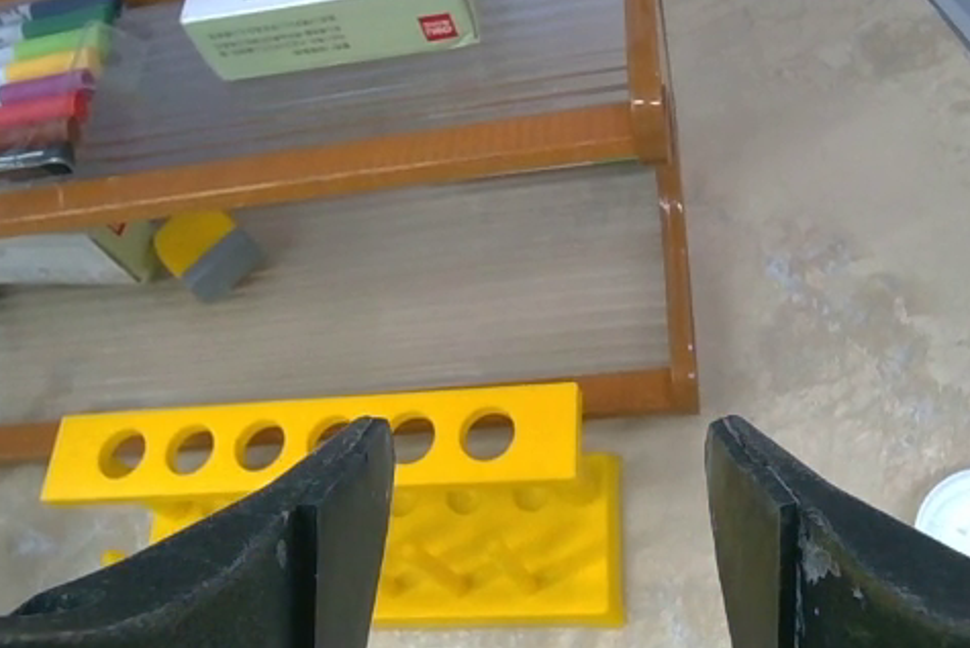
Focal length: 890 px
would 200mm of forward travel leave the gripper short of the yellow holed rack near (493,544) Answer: Nope
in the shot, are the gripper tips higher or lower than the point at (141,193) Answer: Lower
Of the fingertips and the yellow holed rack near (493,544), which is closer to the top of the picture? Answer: The fingertips
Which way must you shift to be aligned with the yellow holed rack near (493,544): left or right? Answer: Left
